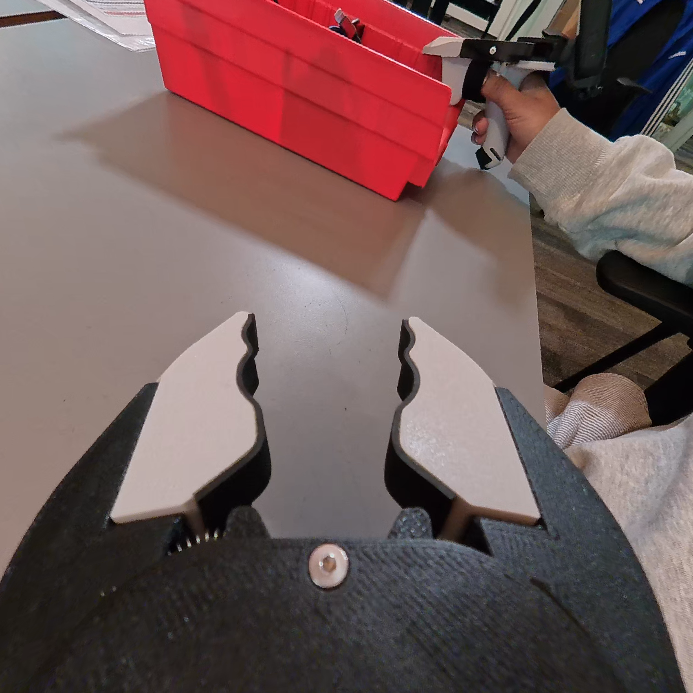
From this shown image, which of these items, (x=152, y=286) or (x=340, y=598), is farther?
(x=152, y=286)

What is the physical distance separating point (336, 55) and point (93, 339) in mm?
267

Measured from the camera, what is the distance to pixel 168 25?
280 mm

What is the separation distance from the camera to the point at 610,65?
1.750 metres

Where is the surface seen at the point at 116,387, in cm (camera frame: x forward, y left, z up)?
(16.0, 11.5, -2.0)

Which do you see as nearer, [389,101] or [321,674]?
[321,674]

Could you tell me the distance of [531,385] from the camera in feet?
0.802

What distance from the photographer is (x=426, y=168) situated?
289mm

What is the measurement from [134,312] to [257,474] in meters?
0.159

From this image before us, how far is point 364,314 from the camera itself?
0.775 ft

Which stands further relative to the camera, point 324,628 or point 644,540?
point 644,540

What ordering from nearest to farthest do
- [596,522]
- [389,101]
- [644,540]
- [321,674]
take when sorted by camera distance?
1. [321,674]
2. [596,522]
3. [644,540]
4. [389,101]

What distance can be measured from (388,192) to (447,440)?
0.988 feet

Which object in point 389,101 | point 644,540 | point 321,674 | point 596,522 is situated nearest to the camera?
point 321,674

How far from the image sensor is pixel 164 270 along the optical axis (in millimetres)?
206

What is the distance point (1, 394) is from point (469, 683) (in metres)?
0.201

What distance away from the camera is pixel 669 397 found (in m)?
0.414

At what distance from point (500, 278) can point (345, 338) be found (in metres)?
0.179

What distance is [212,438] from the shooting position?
74mm

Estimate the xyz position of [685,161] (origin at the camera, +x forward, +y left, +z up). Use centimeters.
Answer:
(364.2, -362.3, 199.1)

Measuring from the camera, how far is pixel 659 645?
0.156ft

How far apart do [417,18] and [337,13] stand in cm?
9.4

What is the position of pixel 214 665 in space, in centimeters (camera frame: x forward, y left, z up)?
(4.1, 1.7, -4.0)
